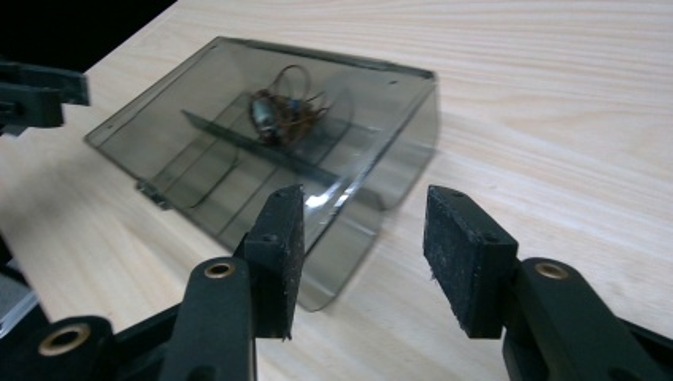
The distance from the motor at (280, 110) to pixel (316, 223) is 9.6 cm.
Judging by eye, pixel (334, 291) is 16.5 cm from the camera.
From the lens, the motor at (280, 110) is about 20.7 cm away.
Seen from the camera, pixel (316, 223) lies at a depth of 13.8 cm.
Along the camera's viewing axis, pixel (600, 180) is 16.2 cm out.
